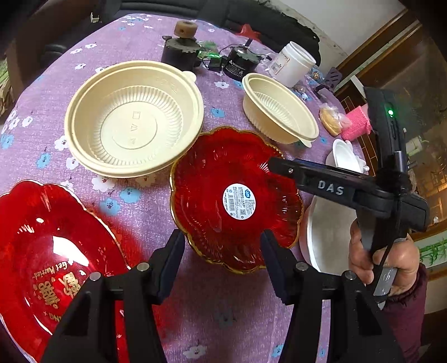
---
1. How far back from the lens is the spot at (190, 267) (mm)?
155
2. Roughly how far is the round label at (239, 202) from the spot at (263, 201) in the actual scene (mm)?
33
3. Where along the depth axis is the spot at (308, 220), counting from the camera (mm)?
177
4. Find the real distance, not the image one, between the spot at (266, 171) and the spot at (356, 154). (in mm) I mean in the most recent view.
394
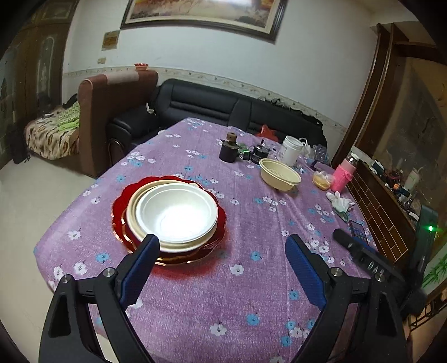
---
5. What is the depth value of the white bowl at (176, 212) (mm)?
306
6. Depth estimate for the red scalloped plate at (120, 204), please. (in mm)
262
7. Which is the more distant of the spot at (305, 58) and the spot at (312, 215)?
spot at (305, 58)
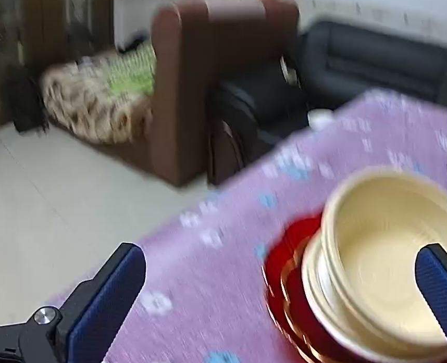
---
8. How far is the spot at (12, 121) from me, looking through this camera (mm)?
2440
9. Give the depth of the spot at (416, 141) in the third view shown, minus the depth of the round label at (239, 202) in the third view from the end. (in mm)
328
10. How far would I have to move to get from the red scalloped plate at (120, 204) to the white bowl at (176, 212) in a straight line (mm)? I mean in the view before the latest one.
105
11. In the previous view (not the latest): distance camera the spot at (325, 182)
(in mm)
608
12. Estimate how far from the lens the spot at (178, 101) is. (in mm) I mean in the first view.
179
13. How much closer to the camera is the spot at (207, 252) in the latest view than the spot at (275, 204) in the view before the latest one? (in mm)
150
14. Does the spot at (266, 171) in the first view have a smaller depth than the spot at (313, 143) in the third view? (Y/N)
Y
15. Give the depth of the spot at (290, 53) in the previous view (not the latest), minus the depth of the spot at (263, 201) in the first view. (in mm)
1061
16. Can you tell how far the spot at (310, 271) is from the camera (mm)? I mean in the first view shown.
68
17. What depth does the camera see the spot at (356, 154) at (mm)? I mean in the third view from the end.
392
